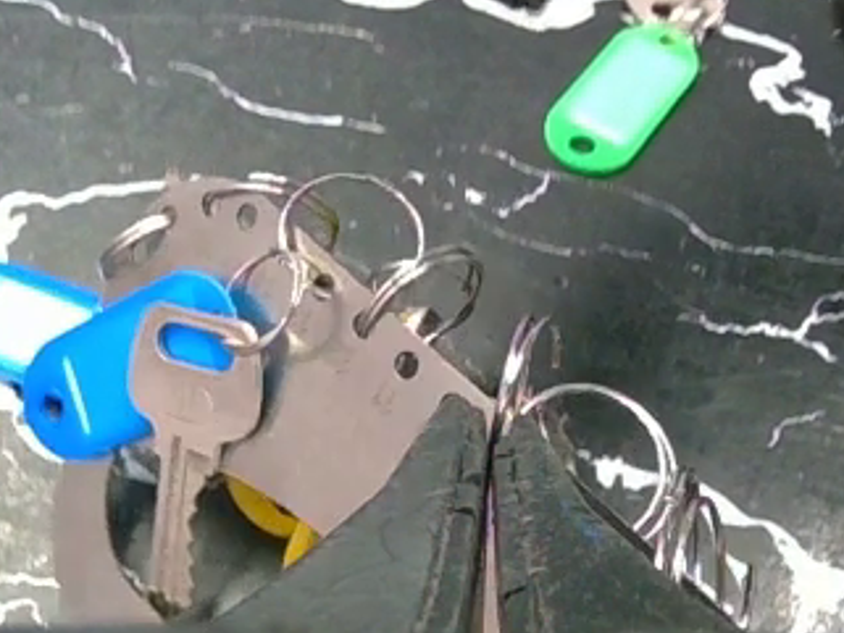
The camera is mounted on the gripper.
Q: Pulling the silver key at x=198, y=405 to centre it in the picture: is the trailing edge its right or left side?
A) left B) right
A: A)
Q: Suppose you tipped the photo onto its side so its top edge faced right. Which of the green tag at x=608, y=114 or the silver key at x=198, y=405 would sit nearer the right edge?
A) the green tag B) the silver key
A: A)
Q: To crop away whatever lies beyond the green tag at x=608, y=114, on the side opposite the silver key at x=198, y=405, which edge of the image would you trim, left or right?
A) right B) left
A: A)
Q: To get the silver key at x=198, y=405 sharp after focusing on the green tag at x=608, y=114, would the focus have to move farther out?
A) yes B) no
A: B)
